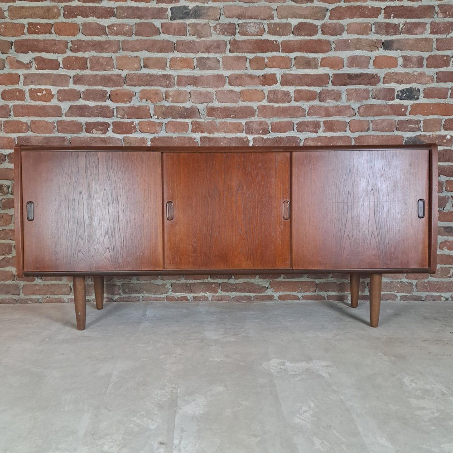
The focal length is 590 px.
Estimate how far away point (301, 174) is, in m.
2.09
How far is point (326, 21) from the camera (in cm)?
247.5
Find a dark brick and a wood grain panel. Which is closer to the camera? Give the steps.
Dark brick: at (195, 13), depth ≈ 246.9 cm
Wood grain panel: at (92, 210), depth ≈ 207.4 cm
Comparison: 207.4 < 246.9
Closer to the camera: wood grain panel
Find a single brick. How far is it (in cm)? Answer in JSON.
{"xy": [40, 46], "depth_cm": 245.7}
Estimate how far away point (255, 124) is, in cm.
251.0
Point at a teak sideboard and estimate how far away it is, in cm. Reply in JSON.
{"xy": [226, 211], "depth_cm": 209.9}
